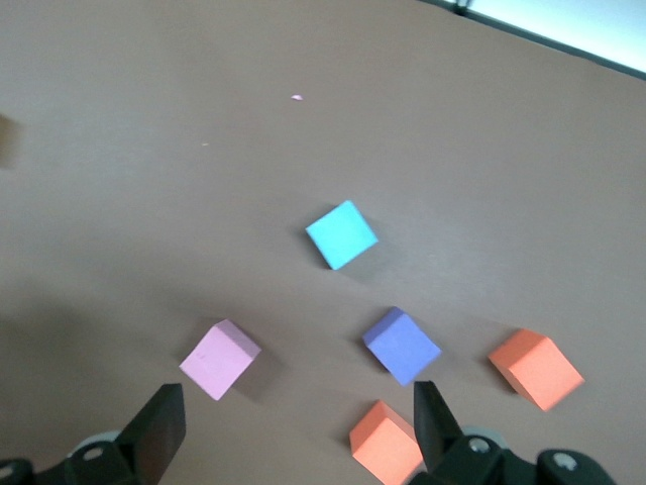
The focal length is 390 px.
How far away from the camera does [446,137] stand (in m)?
0.51

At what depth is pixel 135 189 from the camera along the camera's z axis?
0.51m

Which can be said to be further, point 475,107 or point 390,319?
point 475,107

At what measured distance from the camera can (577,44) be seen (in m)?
0.51

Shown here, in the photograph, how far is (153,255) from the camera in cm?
50.9

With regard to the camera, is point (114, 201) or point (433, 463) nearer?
point (433, 463)

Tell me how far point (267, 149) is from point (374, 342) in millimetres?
280

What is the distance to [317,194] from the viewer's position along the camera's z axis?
0.51 metres

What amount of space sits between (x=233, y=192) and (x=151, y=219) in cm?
11.3

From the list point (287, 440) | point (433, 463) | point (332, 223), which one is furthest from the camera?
point (287, 440)

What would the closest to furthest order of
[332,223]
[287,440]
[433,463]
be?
[433,463]
[332,223]
[287,440]

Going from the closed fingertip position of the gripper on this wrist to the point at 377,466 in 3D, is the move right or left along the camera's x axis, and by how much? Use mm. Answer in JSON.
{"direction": "right", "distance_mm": 69}

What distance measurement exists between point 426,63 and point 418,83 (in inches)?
1.18

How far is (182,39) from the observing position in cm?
52.4

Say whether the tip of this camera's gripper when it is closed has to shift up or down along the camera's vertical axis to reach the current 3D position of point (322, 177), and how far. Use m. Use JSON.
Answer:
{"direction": "up", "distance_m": 0.147}

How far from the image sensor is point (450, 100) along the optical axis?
1.691 feet

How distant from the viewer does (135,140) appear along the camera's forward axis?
1.696 ft

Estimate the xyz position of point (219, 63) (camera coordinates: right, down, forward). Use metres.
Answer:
(-0.142, -0.243, 0.521)

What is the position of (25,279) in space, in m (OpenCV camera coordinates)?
(-0.393, 0.046, 0.508)

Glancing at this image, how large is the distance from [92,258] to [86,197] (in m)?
0.08

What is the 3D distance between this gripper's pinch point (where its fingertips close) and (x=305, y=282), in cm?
34.3

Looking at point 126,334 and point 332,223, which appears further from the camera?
point 126,334

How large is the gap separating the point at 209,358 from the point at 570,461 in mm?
406

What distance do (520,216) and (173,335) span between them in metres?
0.48

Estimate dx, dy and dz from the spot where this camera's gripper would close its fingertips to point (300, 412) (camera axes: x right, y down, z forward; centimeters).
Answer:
(-2.1, 15.6, 33.4)

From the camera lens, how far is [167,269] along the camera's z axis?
1.666ft

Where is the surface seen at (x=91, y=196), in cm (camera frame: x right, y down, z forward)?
(-31.0, -6.3, 51.4)
